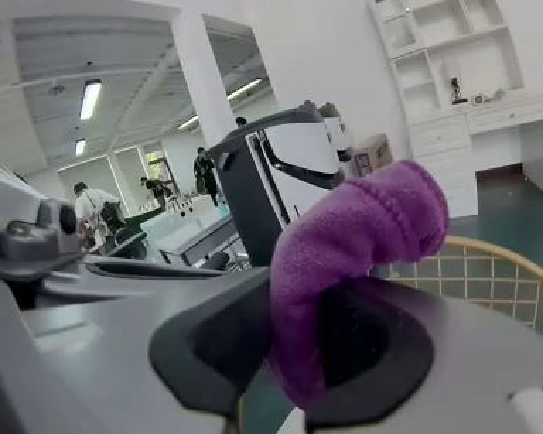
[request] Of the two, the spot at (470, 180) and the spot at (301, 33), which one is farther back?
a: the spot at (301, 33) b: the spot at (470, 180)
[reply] a
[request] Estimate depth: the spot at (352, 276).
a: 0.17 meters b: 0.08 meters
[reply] b
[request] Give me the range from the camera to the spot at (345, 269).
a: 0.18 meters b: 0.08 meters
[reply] b
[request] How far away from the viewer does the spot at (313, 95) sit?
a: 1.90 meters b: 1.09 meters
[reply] a
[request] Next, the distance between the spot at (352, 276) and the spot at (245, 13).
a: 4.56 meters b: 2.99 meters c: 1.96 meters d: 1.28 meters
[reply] b
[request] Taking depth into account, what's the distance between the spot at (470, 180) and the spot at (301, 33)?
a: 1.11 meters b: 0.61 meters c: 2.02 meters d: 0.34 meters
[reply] c
